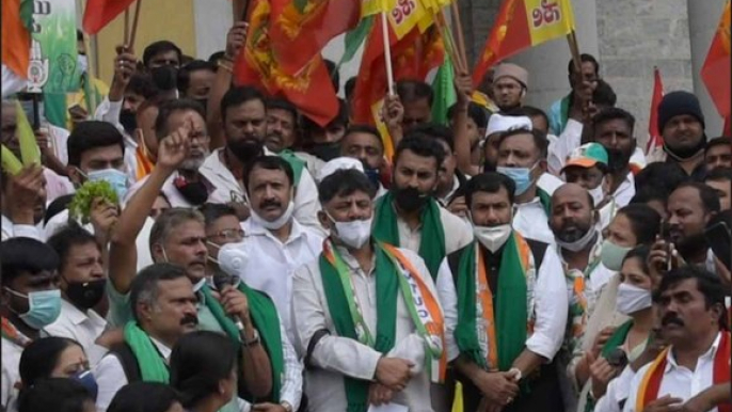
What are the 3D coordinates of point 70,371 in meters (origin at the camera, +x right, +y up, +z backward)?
(-1.18, -0.66, -10.01)

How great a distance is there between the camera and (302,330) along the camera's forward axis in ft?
38.6

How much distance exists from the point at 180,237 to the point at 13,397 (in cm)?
126

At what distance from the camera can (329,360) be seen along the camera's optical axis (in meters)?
11.6

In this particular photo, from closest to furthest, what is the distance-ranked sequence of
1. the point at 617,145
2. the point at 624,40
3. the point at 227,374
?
the point at 227,374 → the point at 617,145 → the point at 624,40

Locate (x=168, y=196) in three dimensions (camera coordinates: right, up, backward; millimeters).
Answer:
(-978, 45, -12414)

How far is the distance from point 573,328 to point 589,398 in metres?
0.78

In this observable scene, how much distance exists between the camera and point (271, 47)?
14.6m

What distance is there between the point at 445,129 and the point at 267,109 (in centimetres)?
97

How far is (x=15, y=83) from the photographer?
824 cm

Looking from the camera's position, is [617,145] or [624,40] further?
[624,40]

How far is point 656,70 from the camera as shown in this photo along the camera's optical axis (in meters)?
17.5

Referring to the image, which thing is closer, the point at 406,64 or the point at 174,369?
the point at 174,369

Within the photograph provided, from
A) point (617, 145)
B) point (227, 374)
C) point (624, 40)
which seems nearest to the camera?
point (227, 374)

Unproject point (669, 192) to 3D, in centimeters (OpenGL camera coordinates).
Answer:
(157, 7, -1299)

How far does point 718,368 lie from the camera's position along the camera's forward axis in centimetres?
1070

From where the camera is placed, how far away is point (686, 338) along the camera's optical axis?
35.2ft

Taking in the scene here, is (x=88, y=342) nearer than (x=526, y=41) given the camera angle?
Yes

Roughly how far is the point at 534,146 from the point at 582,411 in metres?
2.26

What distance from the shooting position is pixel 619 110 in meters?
14.9

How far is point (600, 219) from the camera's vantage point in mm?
13266

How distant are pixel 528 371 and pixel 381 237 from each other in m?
1.03

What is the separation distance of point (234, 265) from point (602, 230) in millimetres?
2373
